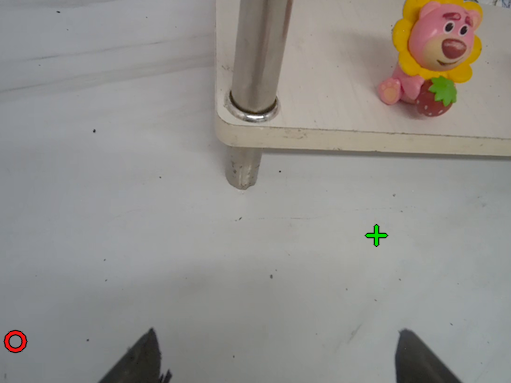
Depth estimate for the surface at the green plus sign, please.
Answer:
The surface at the green plus sign sits about 21.9 cm away.
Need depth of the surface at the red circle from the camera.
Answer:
16.3 cm, roughly.
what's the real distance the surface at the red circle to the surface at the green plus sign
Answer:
I'd say 20.9 cm.
